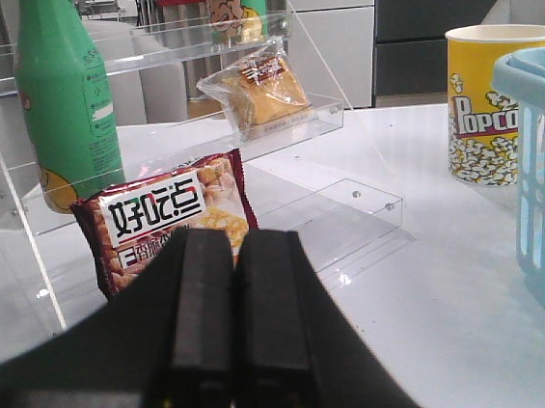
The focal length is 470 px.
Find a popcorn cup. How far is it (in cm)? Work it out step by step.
Pixel: (487, 103)
Edges: (494, 25), (494, 185)
Size in the image = 185 - 25 = 160 px
True size ≈ 19.6 cm
Distance from the camera = focal length · true size / size in the image = 470 · 19.6 / 160 = 57.6 cm
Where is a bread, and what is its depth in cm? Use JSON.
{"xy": [259, 90], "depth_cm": 46.5}
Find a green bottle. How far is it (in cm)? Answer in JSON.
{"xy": [62, 90], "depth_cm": 34.2}
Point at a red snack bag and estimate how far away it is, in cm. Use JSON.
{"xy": [168, 215], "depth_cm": 36.1}
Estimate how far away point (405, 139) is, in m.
0.753
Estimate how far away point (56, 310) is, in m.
0.322
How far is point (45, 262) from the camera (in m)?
0.504
